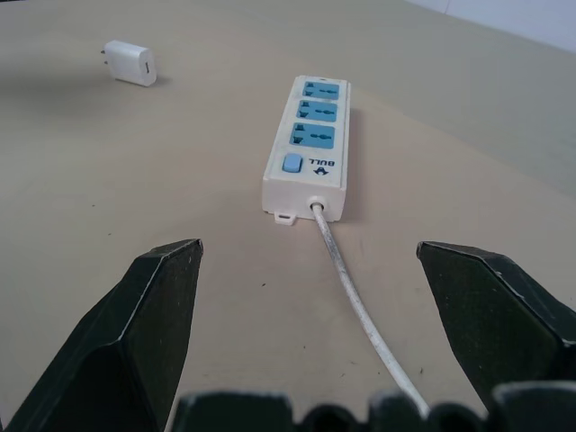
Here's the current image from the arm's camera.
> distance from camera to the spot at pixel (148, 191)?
25.0 centimeters
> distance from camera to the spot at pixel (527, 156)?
31.1 centimeters
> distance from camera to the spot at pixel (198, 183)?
25.8 centimeters
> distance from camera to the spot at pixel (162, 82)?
37.1 centimeters
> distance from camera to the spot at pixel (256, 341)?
17.6 centimeters
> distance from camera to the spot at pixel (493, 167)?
29.4 centimeters
